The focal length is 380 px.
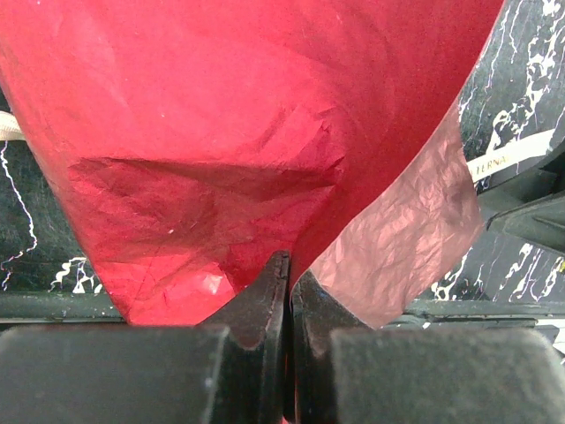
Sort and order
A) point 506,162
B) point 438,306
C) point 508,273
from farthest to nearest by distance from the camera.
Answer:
1. point 508,273
2. point 438,306
3. point 506,162

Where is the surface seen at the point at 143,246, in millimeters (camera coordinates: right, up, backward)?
(-75, -19, -209)

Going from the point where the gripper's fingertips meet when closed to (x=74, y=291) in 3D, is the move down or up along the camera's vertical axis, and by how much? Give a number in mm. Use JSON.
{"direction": "down", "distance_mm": 33}

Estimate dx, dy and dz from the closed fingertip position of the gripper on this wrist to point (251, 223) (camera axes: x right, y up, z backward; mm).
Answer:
(-20, 12, -76)

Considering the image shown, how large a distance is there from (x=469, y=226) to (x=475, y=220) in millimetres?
11

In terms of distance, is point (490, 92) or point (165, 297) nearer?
point (165, 297)

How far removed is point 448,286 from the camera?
43.3 centimetres

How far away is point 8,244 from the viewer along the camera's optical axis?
22.6cm

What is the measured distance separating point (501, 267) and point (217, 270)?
1.300ft

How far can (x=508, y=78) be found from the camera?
360mm

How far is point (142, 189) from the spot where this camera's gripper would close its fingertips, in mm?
95

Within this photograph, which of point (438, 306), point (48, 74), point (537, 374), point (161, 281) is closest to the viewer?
point (537, 374)

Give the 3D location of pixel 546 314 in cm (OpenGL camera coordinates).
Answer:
(41.3, -15.9, -57.5)

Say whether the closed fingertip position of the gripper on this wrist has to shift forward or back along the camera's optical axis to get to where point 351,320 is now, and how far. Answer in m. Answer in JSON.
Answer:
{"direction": "back", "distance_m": 0.066}

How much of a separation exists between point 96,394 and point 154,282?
0.654 ft

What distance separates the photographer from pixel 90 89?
18.6cm

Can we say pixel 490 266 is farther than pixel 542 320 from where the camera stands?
No

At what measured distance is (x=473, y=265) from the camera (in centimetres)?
44.0

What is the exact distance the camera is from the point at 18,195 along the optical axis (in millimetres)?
220

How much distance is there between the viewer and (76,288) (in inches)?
9.94

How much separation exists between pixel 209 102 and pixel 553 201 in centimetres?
28.8

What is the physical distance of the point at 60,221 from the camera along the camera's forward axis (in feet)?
0.769

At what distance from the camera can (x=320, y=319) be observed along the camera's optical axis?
0.082 metres

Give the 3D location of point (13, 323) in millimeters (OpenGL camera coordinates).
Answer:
(-167, -69, -239)

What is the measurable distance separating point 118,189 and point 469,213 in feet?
0.999

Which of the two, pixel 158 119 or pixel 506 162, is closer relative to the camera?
pixel 158 119

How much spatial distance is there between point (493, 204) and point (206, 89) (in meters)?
0.322
